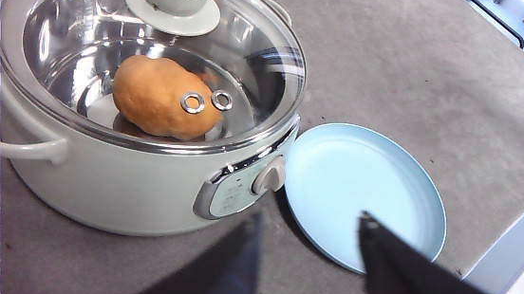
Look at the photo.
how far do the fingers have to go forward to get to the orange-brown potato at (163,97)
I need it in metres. It's 0.225 m.
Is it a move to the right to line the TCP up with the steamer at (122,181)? no
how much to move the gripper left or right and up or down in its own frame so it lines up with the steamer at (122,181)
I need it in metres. Shift 0.132 m to the left and 0.063 m down.
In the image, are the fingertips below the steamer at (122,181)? Yes.
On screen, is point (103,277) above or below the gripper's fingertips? In the photo, point (103,277) is below the gripper's fingertips.
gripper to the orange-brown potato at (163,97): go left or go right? Left.
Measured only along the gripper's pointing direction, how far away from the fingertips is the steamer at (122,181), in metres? Still 0.159 m.
